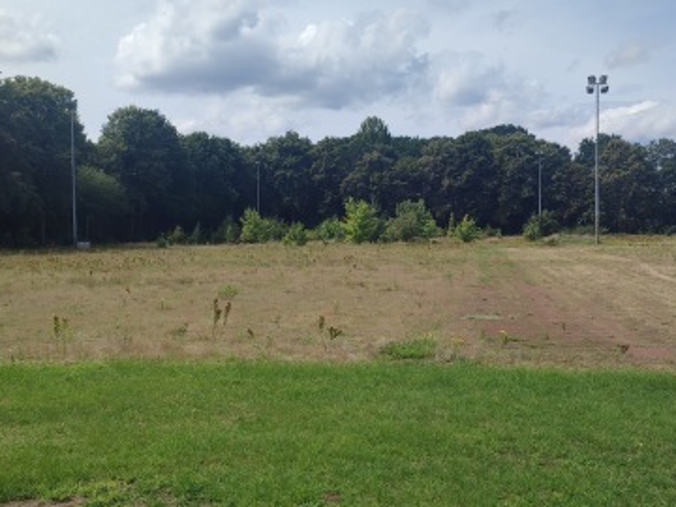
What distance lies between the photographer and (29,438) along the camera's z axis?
6693mm

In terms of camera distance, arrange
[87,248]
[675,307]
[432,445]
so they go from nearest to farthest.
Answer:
[432,445], [675,307], [87,248]

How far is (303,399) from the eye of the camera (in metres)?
8.23

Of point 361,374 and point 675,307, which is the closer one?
point 361,374

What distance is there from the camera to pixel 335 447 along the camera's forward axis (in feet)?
20.8

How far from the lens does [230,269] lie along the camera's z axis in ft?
108

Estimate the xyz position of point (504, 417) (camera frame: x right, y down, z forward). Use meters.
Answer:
(1.46, 1.44, 7.48)

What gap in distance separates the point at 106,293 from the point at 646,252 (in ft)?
100

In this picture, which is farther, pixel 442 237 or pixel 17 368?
pixel 442 237

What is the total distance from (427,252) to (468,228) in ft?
70.7

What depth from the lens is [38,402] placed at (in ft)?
25.9

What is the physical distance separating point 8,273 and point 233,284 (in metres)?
9.14

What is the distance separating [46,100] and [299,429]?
64.2m

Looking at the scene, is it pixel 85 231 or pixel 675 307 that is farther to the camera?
pixel 85 231

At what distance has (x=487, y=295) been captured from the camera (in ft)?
75.2

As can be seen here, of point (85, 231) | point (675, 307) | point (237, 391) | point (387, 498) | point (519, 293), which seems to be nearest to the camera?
point (387, 498)

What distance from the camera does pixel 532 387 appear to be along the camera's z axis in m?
8.98

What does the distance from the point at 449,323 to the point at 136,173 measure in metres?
65.7

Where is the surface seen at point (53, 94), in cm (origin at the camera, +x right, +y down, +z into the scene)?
(-2232, -1245, 6678)

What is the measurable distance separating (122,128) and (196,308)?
6381 cm

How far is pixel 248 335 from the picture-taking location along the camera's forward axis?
562 inches

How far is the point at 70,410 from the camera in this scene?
765cm

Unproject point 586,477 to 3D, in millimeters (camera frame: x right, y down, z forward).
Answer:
(1702, 1535, 5836)
